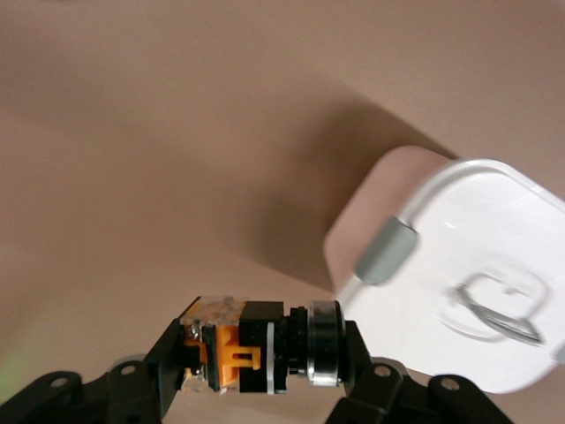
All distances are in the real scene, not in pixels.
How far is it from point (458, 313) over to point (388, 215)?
0.138 metres.
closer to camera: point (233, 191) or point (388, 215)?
Point (388, 215).
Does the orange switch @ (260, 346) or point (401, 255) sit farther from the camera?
Point (401, 255).
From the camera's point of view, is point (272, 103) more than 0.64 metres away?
No.
